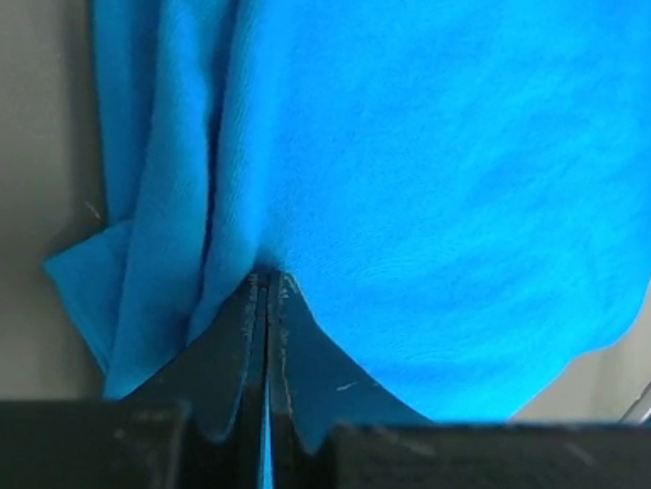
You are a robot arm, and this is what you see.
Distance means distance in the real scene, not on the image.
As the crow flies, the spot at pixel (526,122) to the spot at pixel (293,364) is 0.110 m.
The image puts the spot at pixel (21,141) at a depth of 0.104 m.
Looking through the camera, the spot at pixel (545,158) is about 0.186 m away.
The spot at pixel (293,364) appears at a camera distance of 0.093 m.
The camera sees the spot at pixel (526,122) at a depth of 0.174 m.
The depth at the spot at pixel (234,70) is 0.111 m.
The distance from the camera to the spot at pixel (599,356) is 0.381 m.
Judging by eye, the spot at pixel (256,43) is 0.110 m from the camera.
